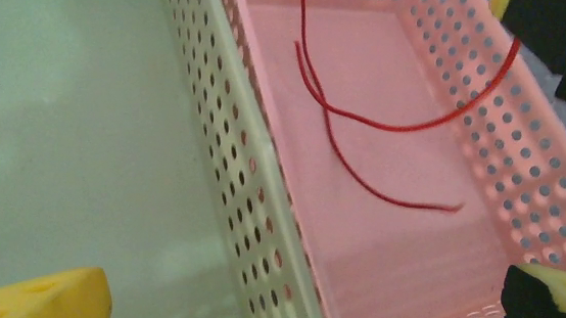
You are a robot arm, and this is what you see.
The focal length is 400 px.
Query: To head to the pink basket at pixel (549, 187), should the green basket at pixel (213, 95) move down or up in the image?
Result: down
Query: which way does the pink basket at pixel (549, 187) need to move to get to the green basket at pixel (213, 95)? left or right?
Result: left
